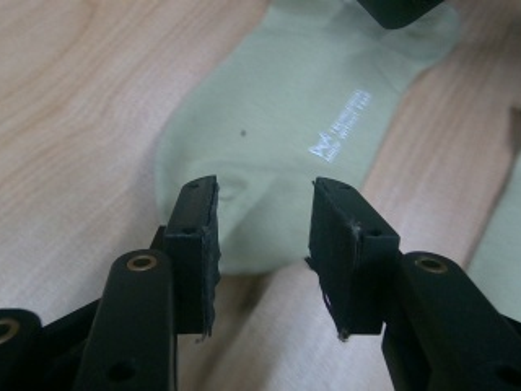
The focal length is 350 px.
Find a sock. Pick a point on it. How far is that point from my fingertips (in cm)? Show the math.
Where the fingertips would meet: at (263, 219), depth ≈ 11.4 cm
Sock: at (279, 124), depth ≈ 15.2 cm
Forward = object depth - fingertip depth = 15.2 - 11.4 = 3.8 cm
Right of the fingertips ≈ 1.0 cm
Down from the fingertips ≈ -3.8 cm
Distance = sqrt(forward^2 + right^2 + down^2) = sqrt(3.8^2 + 1.0^2 + (-3.8)^2) = 5.5 cm
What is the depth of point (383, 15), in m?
0.150
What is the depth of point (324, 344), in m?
0.121
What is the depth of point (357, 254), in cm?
7.3
